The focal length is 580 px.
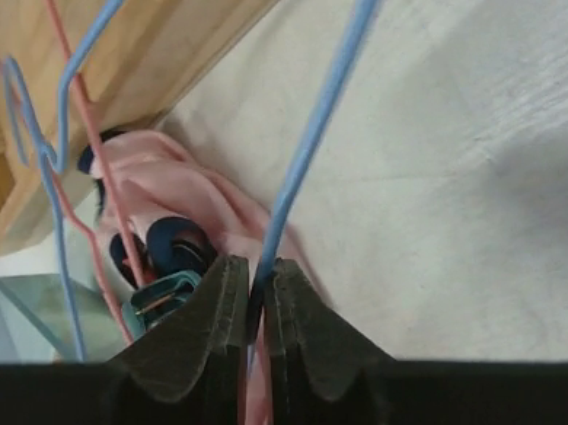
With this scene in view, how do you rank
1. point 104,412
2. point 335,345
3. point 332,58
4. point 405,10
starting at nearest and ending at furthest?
point 104,412 < point 335,345 < point 405,10 < point 332,58

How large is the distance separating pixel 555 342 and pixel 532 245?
28mm

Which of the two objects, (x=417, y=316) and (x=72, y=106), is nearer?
(x=417, y=316)

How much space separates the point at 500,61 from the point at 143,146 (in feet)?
0.578

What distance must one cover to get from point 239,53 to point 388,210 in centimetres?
9.3

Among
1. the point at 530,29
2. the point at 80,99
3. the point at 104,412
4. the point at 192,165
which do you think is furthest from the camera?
the point at 192,165

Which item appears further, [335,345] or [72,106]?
[72,106]

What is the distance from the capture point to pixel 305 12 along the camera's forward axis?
7.87 inches

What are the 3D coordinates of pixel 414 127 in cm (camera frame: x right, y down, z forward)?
(4.0, -2.6, 17.8)

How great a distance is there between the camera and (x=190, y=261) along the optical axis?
0.224 m

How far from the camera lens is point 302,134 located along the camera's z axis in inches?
8.61

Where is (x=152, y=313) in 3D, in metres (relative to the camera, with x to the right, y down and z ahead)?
(-0.052, 0.040, 0.227)

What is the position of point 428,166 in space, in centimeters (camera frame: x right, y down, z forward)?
(4.4, -1.4, 17.8)

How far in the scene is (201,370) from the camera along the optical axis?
0.242 ft

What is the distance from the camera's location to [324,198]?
21.9 cm

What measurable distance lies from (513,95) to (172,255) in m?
0.137

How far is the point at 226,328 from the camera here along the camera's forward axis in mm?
93

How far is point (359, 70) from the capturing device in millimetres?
189

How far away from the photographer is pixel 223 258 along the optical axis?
138mm

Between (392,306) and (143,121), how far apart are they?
6.23 inches

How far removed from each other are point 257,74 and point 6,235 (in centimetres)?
31.4

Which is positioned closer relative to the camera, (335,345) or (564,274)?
(335,345)

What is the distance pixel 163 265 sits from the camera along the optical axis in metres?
0.228
